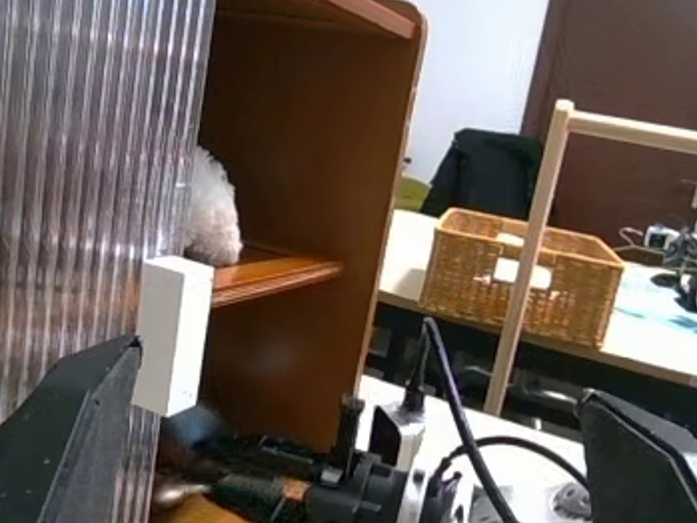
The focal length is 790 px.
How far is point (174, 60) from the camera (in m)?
0.298
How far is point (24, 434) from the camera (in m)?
0.080
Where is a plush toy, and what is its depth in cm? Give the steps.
Location: (214, 236)
Endpoints: (213, 158), (213, 264)
Apparent span = 264 - 158 = 106 px
Actual span ~ 5.6 cm
Distance = focal length * actual span / apparent span = 790 * 5.6 / 106 = 41.7 cm
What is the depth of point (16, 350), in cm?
26.0
